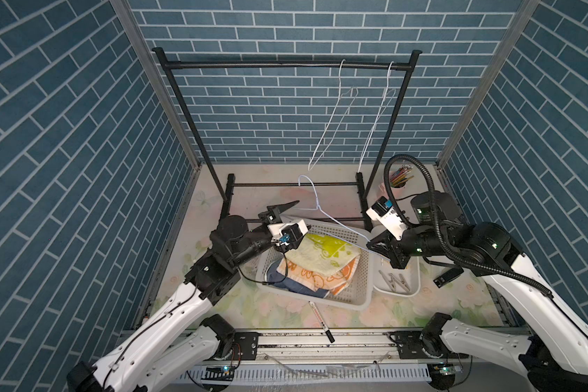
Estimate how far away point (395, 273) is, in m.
0.895
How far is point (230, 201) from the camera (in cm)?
108.1
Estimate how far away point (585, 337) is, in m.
0.383
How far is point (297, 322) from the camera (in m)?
0.800
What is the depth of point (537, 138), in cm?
74.4
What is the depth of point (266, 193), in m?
1.121
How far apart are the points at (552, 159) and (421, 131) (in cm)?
49.4
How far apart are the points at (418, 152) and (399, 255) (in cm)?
84.2
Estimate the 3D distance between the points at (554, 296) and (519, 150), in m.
0.576
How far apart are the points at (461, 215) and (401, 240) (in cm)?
12.6
